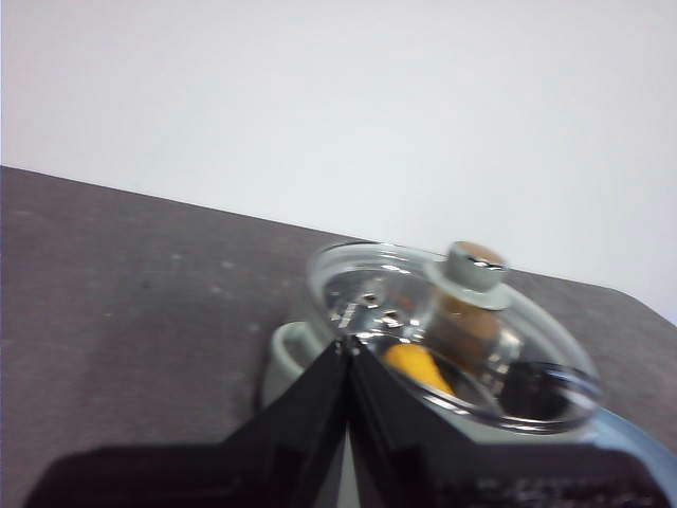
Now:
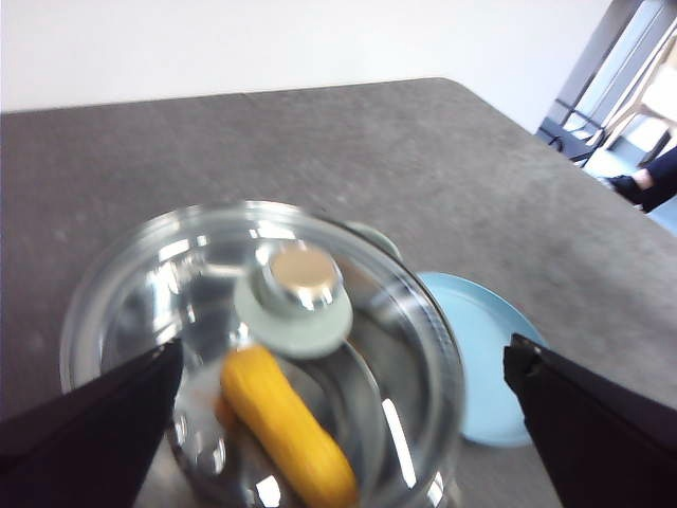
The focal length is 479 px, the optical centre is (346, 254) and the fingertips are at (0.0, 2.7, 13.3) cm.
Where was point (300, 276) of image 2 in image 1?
[477, 252]
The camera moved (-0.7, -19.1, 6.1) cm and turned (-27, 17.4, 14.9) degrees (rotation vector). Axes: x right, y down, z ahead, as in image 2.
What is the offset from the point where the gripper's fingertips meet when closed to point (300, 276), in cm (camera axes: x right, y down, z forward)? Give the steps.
In image 1: (477, 252)
Lens distortion: small
With the camera's turn undone = (477, 252) rotated by (27, -17.4, -14.9) degrees = (297, -6)
Parallax in y = -6 − 276 = -282 px
Pixels from centre = -6 − 254 = -260 px
Depth = (focal length × move down − pixels from centre × move ahead) ÷ parallax = (479 × (-19.1) − (-260) × 6.1) ÷ (-282) = (-9148.9 − (-1586)) ÷ (-282) = -7562.9 ÷ (-282) = 26.8 cm
Right of the camera = (x − centre x) × depth ÷ focal length = (300 − 346) × 26.8 ÷ 479 = -2.6 cm
Down from the camera = (y − centre y) × depth ÷ focal length = (276 − 254) × 26.8 ÷ 479 = 1.2 cm
From the fingertips = (right, down, depth) − fingertips = (-2.6, 1.2, 26.8) − (0.0, 2.7, 13.3) = (-2.6, -1.5, 13.5) cm
Between the fingers? no
